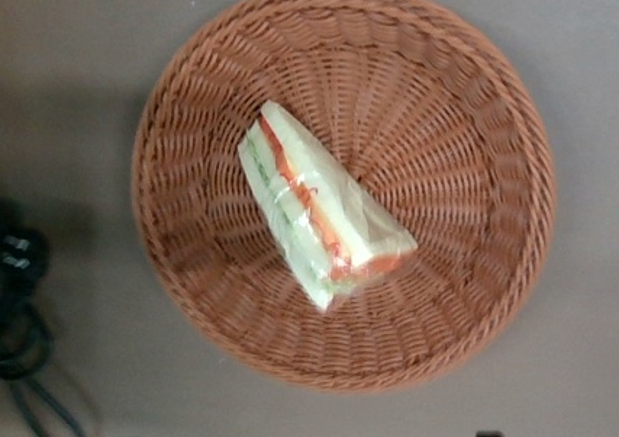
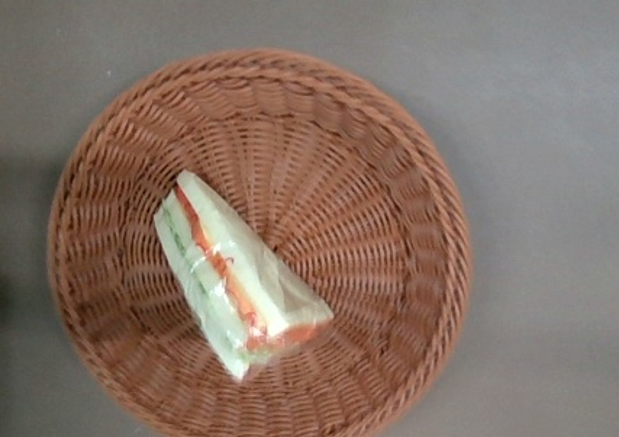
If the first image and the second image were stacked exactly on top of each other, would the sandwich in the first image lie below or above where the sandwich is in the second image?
Above
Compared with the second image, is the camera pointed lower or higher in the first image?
Lower
